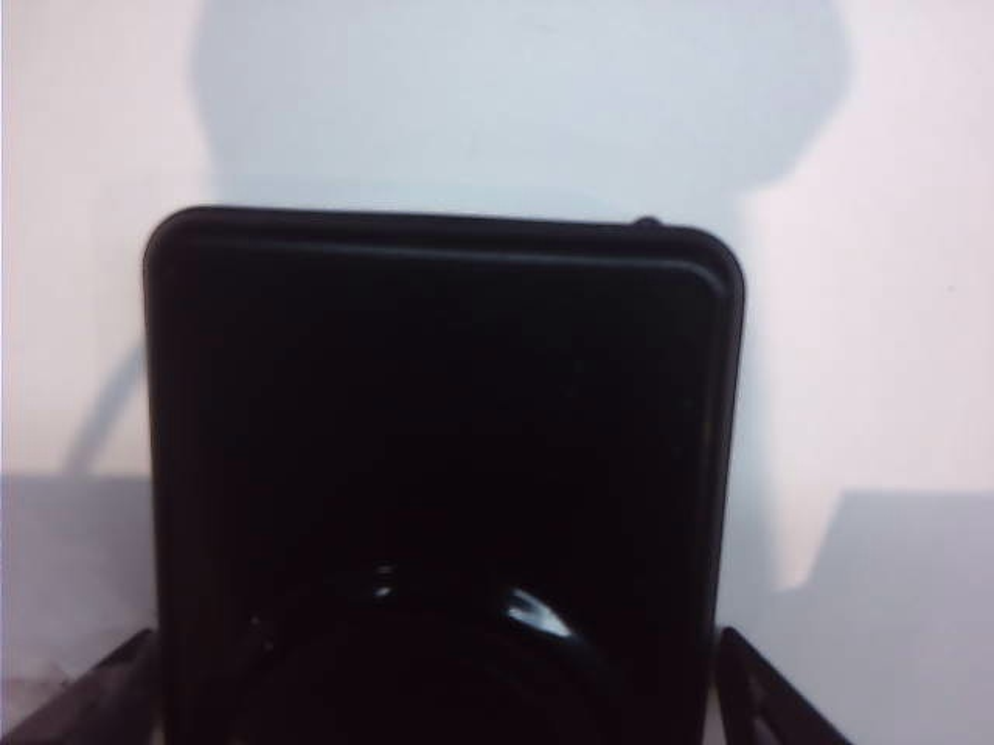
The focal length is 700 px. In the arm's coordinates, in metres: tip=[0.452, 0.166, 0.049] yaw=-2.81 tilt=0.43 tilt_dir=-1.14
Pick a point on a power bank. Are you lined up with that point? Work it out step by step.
Power bank: pixel (444, 466)
Where the gripper would land: (439, 644)
Error right in the image ≈ 0.002 m
Error up in the image ≈ 0.028 m
Image right, in the arm's axes = (cos(yaw), sin(yaw)) = (cos(-2.81), sin(-2.81)) = (-0.946, -0.326)
Image up, in the arm's axes = (-sin(yaw), cos(yaw)) = (0.326, -0.946)
Move = error right * image right + error up * image up = 0.002 * (-0.946, -0.326) + 0.028 * (0.326, -0.946) = (0.007, -0.027) m
Target = tip + move = (0.452, 0.166) + (0.007, -0.027) = (0.459, 0.139) m
Length of the move = sqrt(0.007^2 + (-0.027)^2) = 0.028 m
Lined up (within 0.02 m)? 0.028 >= 0.02, so no
